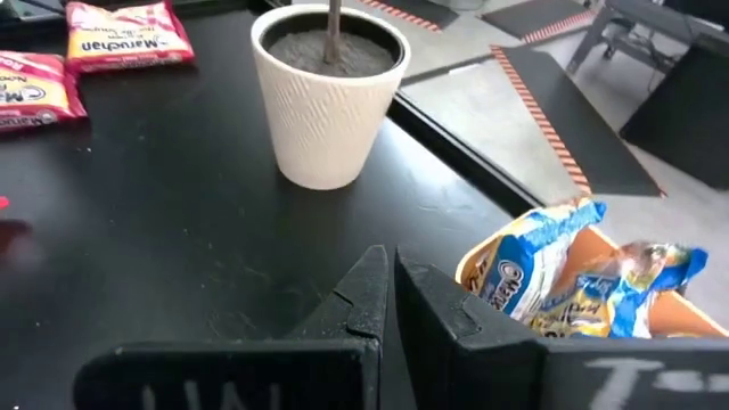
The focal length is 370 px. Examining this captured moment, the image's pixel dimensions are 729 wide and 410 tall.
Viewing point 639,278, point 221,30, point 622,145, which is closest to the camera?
point 639,278

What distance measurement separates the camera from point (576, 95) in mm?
2449

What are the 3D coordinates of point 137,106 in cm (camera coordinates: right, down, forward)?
(-25.4, -11.0, 41.9)

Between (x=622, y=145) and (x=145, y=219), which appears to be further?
(x=622, y=145)

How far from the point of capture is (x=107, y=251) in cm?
29.9

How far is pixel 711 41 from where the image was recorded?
178.5 cm

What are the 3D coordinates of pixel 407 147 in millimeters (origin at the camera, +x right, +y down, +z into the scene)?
(55, -67, 449)

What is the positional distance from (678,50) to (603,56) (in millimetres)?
649

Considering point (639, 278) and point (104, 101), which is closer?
point (639, 278)

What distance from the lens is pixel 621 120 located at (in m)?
2.323

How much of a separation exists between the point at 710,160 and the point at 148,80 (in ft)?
8.648

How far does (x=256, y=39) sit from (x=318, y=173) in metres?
0.128

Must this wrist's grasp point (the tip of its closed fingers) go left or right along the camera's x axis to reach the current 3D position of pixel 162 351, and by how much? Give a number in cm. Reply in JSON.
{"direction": "left", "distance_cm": 3.0}

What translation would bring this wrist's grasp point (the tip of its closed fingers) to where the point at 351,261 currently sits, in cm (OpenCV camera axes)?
(-2.0, 3.3, 22.2)

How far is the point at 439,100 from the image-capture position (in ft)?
7.024

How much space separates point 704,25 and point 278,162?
2704mm

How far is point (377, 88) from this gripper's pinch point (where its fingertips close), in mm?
209

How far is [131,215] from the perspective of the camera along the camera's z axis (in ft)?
1.066

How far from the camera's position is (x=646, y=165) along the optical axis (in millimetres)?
2042

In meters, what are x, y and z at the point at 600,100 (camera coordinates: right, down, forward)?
(1.591, -0.681, 2.454)

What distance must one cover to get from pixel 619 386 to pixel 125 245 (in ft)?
1.142

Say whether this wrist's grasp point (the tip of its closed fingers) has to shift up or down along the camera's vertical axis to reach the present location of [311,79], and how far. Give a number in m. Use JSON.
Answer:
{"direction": "up", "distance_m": 0.108}

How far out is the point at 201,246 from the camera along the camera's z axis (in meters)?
0.316

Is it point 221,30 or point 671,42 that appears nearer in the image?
point 221,30

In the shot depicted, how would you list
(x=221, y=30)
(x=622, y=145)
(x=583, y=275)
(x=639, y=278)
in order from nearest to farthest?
1. (x=639, y=278)
2. (x=583, y=275)
3. (x=221, y=30)
4. (x=622, y=145)

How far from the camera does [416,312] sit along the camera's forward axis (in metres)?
0.080

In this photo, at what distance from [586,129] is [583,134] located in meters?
0.080
